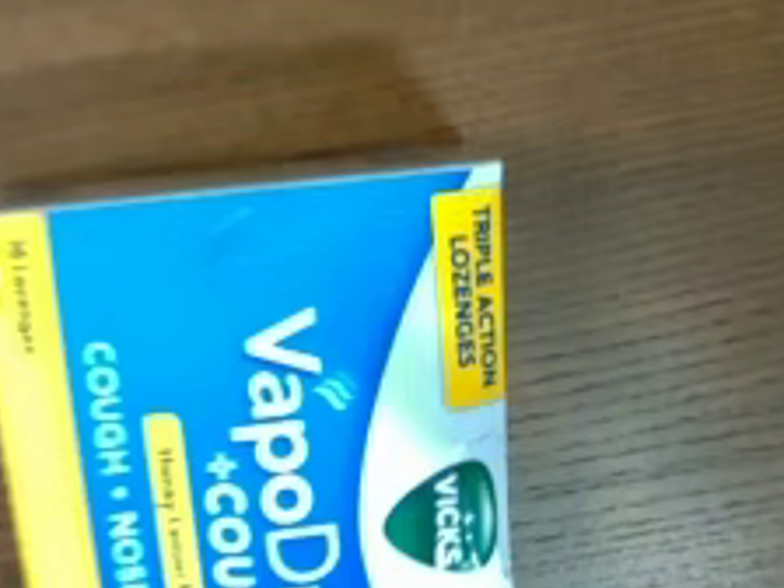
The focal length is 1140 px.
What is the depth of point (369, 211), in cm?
17.4
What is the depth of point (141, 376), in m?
0.17
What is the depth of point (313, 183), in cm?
17.2
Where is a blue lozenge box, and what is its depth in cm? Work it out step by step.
Pixel: (243, 334)
Edges: (18, 535), (505, 458)
Size in pixels = sqrt((505 - 18)^2 + (535 - 458)^2) = 493 px
Physical size: about 7.8 cm
Depth = focal length * physical size / size in pixels = 1140 * 7.8 / 493 = 18.0 cm
